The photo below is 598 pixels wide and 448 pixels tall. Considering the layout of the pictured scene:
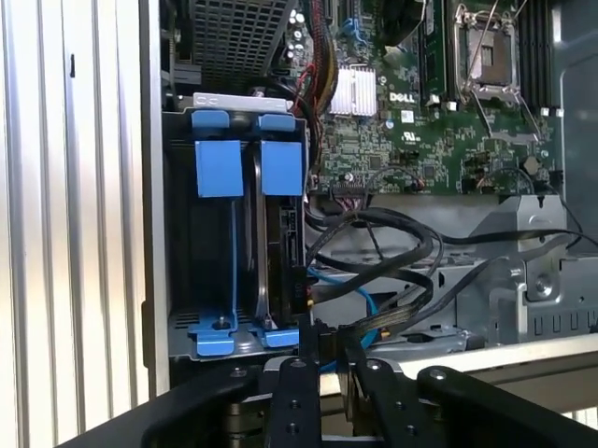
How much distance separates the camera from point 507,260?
222 mm

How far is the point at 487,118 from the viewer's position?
0.379 meters

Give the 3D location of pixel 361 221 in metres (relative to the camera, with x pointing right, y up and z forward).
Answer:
(0.055, 0.006, 0.327)

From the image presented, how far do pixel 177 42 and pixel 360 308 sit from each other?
190mm

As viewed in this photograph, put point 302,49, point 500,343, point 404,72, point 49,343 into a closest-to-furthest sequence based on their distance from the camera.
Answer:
point 500,343
point 49,343
point 302,49
point 404,72

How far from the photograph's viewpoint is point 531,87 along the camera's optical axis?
388 mm

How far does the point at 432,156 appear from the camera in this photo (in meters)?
0.359

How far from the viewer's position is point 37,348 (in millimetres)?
283

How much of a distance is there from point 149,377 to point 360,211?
218 millimetres

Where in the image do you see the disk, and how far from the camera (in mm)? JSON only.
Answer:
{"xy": [283, 237], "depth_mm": 182}

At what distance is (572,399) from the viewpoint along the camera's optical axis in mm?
211

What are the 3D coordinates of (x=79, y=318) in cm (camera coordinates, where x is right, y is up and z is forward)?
(-17.4, -7.2, 29.3)

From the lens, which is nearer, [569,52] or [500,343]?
[500,343]

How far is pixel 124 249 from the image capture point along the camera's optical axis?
30.6 cm

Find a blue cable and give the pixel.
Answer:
(371, 303)

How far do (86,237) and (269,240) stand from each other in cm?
19.5

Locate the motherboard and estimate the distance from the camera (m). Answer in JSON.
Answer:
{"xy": [420, 139], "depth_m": 0.355}

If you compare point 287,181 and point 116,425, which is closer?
point 116,425

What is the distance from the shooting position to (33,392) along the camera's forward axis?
280 millimetres

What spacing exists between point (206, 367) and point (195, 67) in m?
0.144
